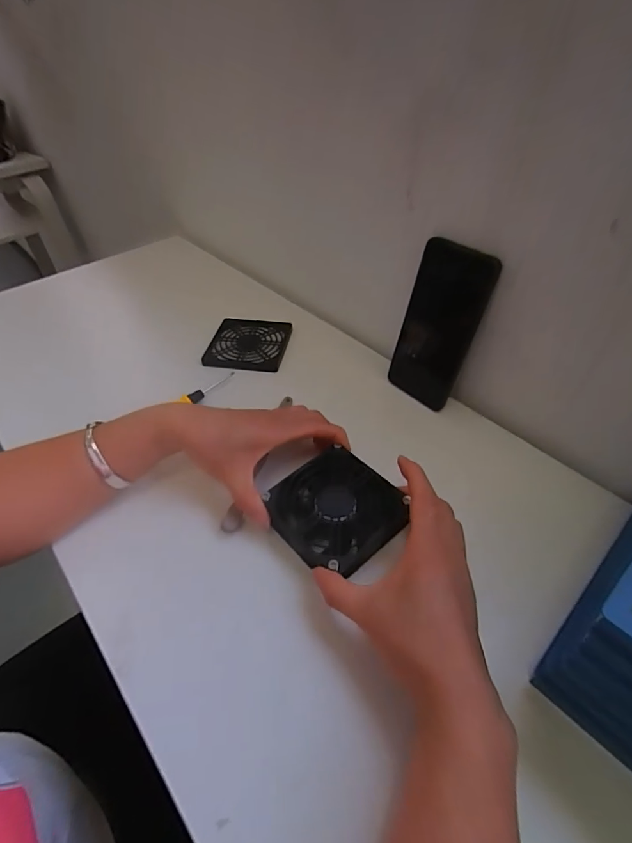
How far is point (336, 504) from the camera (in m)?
0.344
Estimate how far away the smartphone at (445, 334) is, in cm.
43.5
